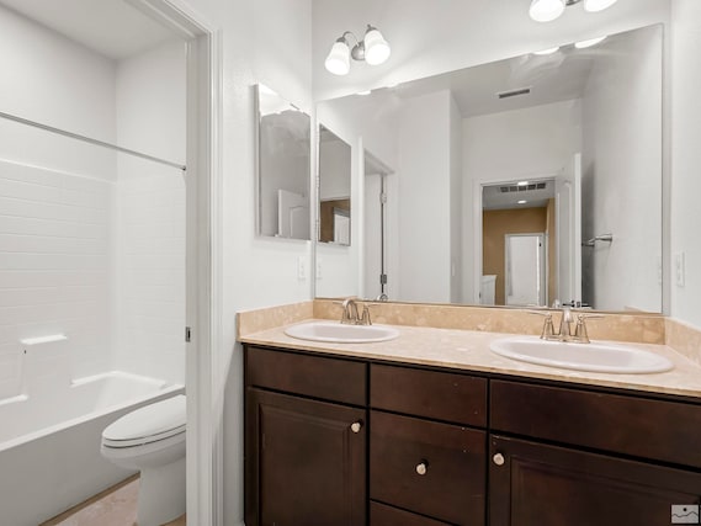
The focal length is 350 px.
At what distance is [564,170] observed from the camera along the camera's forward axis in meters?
1.49

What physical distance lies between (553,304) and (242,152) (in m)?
1.49

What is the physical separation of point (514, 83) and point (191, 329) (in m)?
1.72

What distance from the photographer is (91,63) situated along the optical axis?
96.6 inches

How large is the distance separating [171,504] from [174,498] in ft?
0.08

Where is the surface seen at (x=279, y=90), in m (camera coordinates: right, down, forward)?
(-0.35, -0.85, 1.72)

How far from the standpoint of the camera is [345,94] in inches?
75.2

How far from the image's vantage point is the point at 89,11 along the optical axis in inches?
81.1

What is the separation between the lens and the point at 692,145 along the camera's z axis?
43.7 inches

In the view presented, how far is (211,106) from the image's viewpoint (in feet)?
4.44

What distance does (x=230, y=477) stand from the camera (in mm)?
1451

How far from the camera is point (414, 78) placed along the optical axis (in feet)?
5.71

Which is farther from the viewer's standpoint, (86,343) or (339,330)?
(86,343)

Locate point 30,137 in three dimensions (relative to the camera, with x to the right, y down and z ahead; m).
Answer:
(-2.03, -0.80, 2.24)

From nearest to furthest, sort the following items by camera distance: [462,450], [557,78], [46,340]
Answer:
[462,450] < [557,78] < [46,340]

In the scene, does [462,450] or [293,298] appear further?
[293,298]

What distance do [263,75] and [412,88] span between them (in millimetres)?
722

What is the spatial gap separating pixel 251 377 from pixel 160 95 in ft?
6.74

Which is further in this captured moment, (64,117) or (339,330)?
(64,117)

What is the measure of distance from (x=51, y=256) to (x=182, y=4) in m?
1.96

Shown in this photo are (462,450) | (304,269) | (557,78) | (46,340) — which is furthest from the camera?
(46,340)

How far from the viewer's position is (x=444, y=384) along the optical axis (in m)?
1.10

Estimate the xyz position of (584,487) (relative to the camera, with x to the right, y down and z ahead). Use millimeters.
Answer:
(622, 596, 930)
